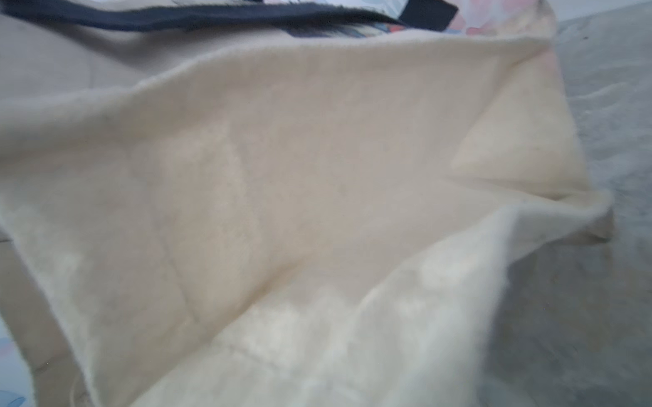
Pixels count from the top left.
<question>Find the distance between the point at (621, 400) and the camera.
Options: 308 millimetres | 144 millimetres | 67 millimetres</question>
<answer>144 millimetres</answer>
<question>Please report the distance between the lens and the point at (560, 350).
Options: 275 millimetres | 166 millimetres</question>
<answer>166 millimetres</answer>
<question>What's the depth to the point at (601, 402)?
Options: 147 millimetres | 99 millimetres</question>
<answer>147 millimetres</answer>
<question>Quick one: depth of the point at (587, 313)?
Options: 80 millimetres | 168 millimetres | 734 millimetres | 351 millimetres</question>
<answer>168 millimetres</answer>
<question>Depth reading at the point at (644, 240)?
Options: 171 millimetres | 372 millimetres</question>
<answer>171 millimetres</answer>
